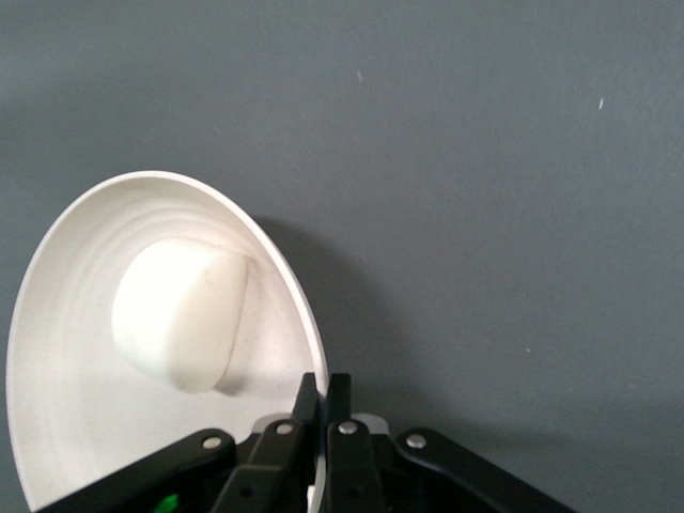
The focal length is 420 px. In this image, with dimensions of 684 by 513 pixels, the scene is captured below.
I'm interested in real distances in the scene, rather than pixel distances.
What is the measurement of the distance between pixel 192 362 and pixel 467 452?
113 millimetres

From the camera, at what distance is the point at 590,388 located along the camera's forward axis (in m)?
0.177

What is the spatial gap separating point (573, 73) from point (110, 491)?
0.223 metres

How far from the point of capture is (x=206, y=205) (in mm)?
174

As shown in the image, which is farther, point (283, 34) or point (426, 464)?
point (283, 34)

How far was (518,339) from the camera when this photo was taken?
0.185m

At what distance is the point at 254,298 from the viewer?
0.619 feet

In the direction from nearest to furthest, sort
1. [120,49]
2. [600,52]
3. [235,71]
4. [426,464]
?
[426,464], [600,52], [235,71], [120,49]

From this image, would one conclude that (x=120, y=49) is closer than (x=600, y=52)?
No

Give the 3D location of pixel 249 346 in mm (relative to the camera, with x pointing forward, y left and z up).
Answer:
(189, 44, -41)

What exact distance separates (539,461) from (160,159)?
0.250m

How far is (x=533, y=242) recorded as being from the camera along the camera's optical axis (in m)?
0.184

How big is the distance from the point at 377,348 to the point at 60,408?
0.155 m

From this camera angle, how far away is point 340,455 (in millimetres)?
105

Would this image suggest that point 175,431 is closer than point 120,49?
Yes

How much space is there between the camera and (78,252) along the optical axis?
18.7cm

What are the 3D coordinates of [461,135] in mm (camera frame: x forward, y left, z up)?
(193, -54, 58)

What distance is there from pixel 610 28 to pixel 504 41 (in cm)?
4.3

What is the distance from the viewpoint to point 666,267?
17.0 cm

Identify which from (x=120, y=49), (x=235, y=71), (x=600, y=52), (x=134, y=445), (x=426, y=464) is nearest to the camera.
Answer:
(x=426, y=464)

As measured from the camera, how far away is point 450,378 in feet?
0.632

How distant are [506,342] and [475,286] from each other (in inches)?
1.12

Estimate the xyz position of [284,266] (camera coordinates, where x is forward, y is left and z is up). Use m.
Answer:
(0.151, 0.022, -0.003)
